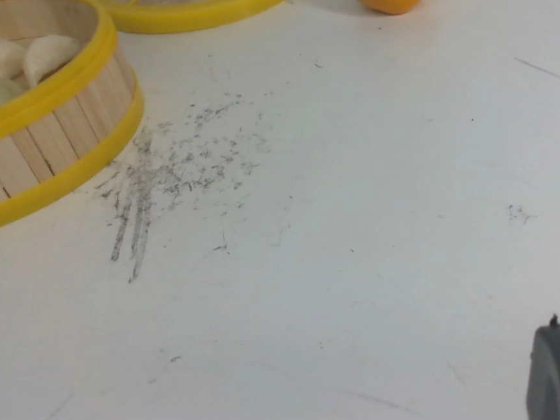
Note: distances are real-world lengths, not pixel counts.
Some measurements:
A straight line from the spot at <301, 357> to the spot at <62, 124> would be 8.5 in long.
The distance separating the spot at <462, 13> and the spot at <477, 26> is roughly 1.0 in.
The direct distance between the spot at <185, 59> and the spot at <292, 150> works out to 6.8 in.
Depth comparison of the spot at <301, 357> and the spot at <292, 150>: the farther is the spot at <292, 150>.
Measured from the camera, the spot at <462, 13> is 18.8 in away.
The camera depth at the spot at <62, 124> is 14.9 in.
